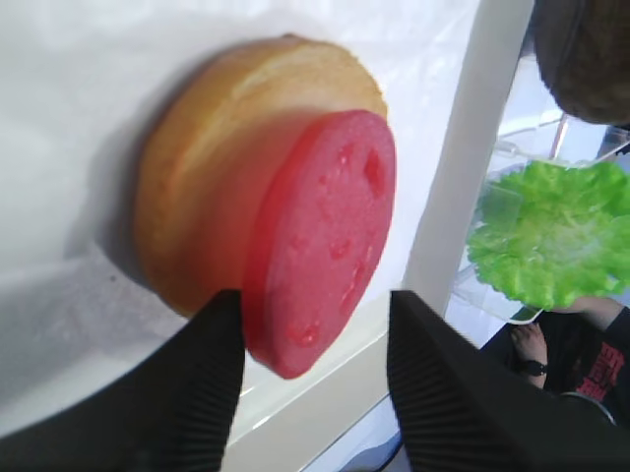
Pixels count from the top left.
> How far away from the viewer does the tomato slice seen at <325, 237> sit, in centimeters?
13.0 centimeters
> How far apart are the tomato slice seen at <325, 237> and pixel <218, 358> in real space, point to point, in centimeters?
4.8 centimeters
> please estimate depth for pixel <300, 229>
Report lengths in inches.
4.6 inches
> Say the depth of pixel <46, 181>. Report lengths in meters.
0.109 meters
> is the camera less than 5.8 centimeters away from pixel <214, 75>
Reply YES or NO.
NO
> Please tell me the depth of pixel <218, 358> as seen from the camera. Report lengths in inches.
3.6 inches
